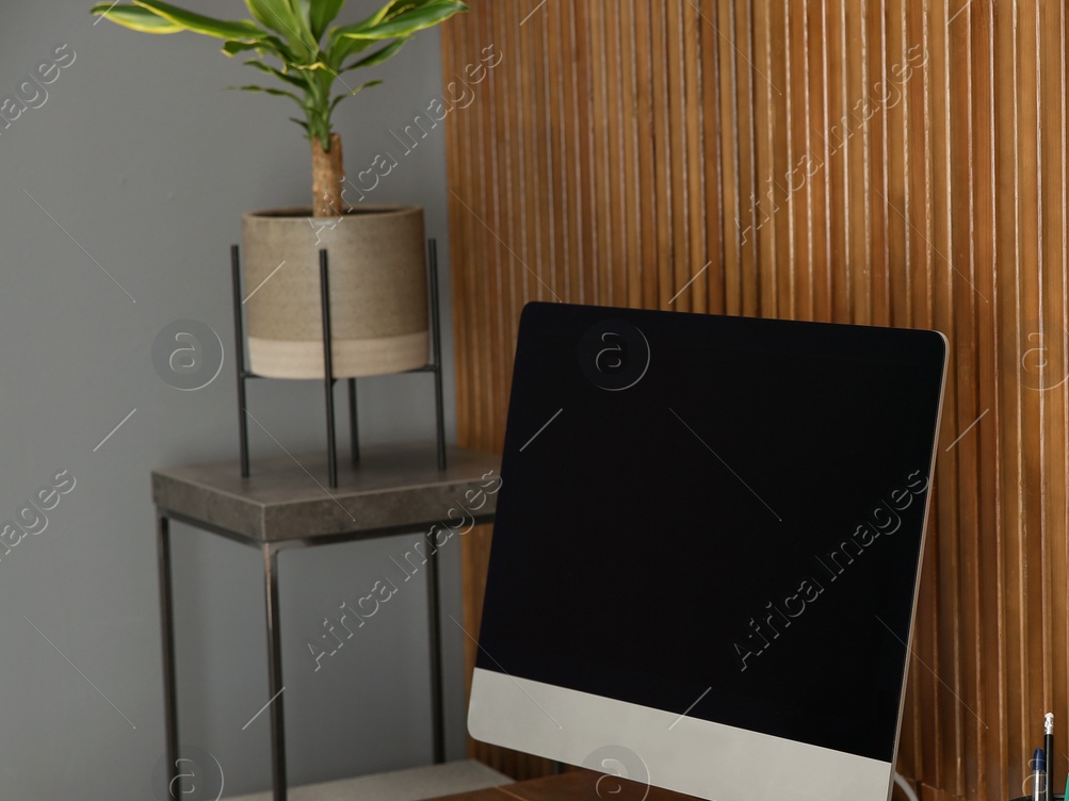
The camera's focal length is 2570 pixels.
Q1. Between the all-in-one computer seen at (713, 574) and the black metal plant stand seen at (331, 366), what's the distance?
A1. I'd say 2.3 feet.

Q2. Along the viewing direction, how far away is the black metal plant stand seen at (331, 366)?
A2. It's about 8.7 feet away.

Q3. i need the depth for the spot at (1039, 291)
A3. Its depth is about 6.9 feet.

